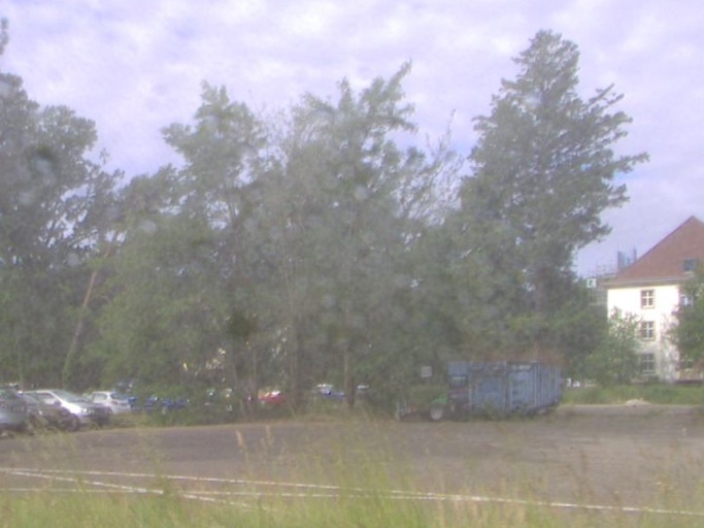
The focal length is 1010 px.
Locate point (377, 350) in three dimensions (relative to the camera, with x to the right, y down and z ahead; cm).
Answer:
(75, 253, 3155)

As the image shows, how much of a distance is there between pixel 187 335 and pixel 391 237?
6.47m

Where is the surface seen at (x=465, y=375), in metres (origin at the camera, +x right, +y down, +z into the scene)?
(3.38, 3.33, 32.11)

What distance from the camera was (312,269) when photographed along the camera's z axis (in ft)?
98.1

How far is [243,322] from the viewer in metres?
30.4

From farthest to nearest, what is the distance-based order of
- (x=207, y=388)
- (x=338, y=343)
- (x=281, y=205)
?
(x=207, y=388) → (x=281, y=205) → (x=338, y=343)

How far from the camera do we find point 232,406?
1203 inches

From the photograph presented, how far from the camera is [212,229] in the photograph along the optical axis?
3131 centimetres

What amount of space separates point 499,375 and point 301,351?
6.07 metres

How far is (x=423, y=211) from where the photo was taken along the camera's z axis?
31.1 m

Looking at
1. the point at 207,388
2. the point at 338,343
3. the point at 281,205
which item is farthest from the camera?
the point at 207,388

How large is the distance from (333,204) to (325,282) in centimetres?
622

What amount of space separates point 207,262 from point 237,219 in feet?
8.73

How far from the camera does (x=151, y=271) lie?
3229 centimetres

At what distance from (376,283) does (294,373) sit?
196 inches

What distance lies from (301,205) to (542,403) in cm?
975

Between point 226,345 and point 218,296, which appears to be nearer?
point 218,296

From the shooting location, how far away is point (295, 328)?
3148cm

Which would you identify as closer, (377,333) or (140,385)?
(377,333)

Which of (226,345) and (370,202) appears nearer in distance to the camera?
(370,202)

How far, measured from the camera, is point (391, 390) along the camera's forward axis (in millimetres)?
31737

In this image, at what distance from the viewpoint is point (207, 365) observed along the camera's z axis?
34.6 meters

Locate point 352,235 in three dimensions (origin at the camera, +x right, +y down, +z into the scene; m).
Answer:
(-0.07, -0.80, 32.16)
